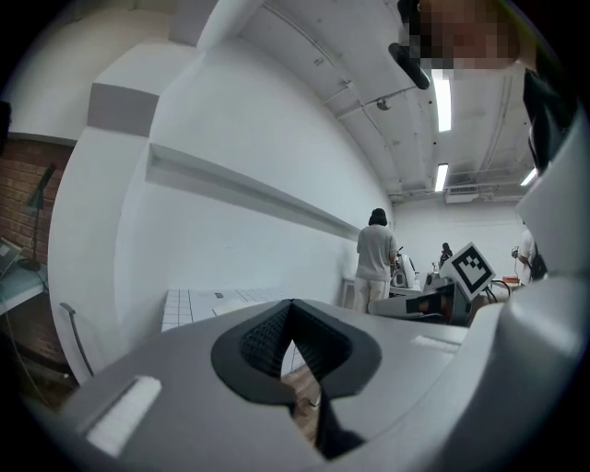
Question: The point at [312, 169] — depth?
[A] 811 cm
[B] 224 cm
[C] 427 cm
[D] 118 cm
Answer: D

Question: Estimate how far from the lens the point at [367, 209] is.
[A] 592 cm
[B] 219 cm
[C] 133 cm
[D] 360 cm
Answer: B

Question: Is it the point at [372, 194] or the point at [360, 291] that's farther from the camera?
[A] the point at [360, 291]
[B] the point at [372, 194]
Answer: B

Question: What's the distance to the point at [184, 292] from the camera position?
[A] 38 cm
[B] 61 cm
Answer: B

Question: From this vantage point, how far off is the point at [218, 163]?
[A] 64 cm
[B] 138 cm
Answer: A

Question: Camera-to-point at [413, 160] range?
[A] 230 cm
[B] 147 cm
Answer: A

